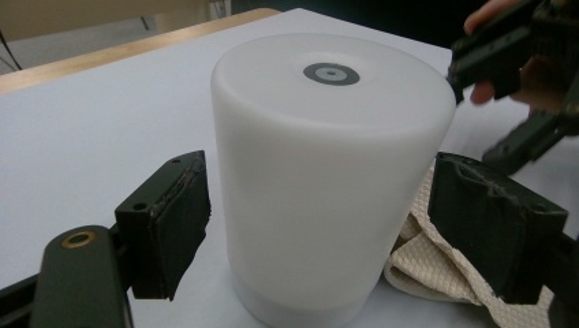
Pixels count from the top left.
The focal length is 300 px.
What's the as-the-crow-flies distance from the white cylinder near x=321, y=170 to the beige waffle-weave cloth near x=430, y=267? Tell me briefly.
Approximately 11.9 cm.
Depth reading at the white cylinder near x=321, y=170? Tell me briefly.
Somewhere near 9.6 cm.
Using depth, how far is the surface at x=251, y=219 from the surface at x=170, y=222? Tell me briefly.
Estimated: 3.2 cm.
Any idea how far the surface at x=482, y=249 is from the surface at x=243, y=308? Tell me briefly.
Roughly 12.9 cm in a straight line.
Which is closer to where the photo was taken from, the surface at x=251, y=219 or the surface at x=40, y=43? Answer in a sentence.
The surface at x=251, y=219 is nearer.
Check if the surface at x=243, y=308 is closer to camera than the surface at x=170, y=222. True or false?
false
